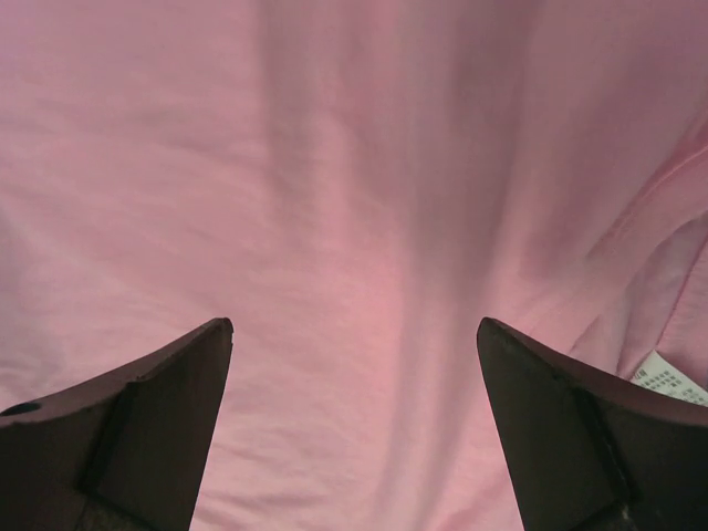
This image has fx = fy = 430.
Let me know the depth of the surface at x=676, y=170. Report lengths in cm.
Maybe 14.6 centimetres.

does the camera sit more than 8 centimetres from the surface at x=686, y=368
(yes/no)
yes

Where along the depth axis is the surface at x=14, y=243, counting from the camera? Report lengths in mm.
Maybe 273 millimetres.

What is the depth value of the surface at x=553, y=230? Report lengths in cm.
Approximately 16.8 centimetres.

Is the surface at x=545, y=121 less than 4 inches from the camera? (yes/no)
no

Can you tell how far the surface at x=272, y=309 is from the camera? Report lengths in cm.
I'd say 23.2 centimetres.

